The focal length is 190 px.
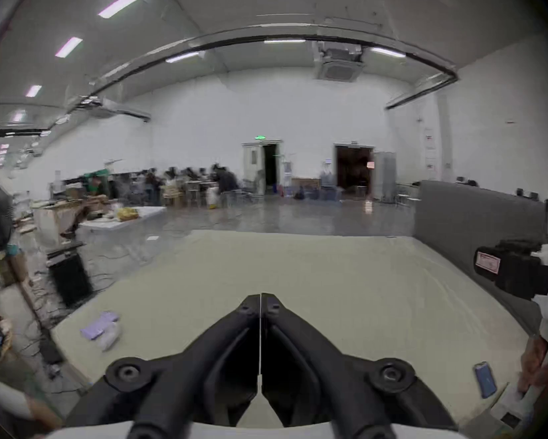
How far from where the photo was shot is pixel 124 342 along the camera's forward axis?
0.41 metres

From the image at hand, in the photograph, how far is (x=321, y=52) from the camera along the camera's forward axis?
2762 mm

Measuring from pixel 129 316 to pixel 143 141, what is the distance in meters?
9.40

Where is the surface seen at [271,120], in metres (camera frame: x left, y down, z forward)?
(0.041, -3.709, 6.514)

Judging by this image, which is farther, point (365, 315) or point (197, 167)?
point (197, 167)

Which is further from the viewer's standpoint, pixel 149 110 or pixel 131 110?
pixel 149 110

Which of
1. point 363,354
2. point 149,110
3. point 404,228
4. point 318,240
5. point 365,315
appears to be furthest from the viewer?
point 149,110

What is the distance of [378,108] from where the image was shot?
6026 millimetres

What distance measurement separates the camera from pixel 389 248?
1.20 metres

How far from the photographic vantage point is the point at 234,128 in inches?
262.36

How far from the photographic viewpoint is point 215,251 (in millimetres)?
1194

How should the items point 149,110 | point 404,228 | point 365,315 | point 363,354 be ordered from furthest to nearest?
point 149,110 → point 404,228 → point 365,315 → point 363,354

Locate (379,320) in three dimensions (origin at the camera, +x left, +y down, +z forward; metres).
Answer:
(-0.402, 0.379, 0.584)

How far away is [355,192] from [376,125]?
2.87m

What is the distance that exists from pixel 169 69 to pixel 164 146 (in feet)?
11.15

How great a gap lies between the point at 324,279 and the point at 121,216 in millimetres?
1220

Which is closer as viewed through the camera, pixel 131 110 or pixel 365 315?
pixel 365 315

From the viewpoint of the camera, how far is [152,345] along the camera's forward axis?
43.8 centimetres

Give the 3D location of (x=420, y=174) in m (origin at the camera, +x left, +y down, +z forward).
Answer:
(-6.320, -1.845, 6.447)

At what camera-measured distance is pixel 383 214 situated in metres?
4.55

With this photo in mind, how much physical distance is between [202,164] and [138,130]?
4024mm

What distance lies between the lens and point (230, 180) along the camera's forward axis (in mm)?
4974

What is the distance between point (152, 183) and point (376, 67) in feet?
29.80
